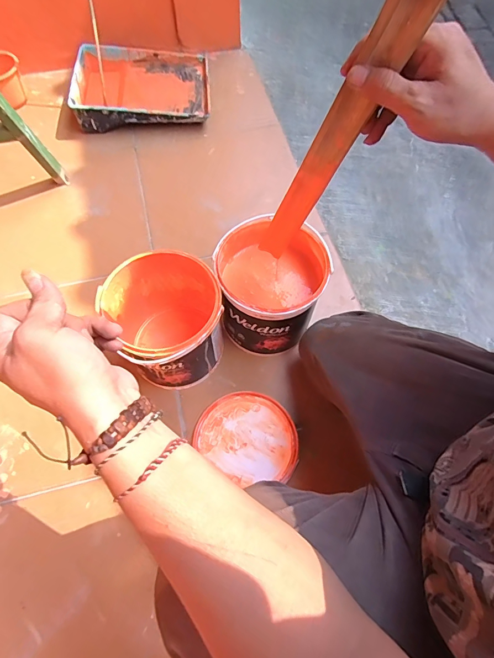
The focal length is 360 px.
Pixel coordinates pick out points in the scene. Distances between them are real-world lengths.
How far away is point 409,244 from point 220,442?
0.657 m

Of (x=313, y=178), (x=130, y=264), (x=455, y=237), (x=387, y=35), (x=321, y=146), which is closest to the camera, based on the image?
(x=387, y=35)

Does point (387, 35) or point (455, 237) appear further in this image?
point (455, 237)

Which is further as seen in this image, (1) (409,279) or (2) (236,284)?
(1) (409,279)

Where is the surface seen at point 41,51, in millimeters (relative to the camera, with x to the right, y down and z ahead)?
(-608, -822, 1071)

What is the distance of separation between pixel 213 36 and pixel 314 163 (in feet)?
3.519

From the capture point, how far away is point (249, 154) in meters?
0.962

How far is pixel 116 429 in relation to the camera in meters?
0.213

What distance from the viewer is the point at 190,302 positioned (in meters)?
0.725

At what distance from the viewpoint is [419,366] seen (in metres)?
0.478

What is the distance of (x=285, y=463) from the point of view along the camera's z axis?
0.608 meters

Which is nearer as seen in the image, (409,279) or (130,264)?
(130,264)

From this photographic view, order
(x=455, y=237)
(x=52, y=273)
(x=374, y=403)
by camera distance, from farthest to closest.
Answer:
(x=455, y=237), (x=52, y=273), (x=374, y=403)

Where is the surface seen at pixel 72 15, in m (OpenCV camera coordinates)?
(-0.503, -0.903, 1.040)

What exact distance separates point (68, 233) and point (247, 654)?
0.877 m

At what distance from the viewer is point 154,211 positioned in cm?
87.0

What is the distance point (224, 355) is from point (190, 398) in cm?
10.1

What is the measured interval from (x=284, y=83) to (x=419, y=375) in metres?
1.038

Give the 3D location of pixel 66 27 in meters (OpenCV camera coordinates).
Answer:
(-0.529, -0.881, 1.058)

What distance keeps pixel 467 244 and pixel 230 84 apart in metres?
0.805

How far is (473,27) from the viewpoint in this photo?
1635 millimetres

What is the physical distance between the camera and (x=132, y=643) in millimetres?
517

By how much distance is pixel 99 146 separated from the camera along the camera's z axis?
96.4 centimetres
